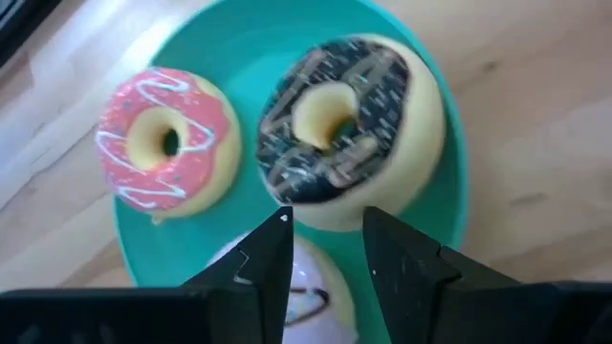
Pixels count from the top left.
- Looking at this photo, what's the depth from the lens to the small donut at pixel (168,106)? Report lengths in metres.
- 0.161 m.
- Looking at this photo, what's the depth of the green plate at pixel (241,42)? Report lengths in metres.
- 0.177 m.
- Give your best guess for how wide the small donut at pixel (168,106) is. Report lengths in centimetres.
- 8.0 cm.
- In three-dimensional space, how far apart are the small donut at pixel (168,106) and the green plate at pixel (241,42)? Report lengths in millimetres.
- 55 mm.
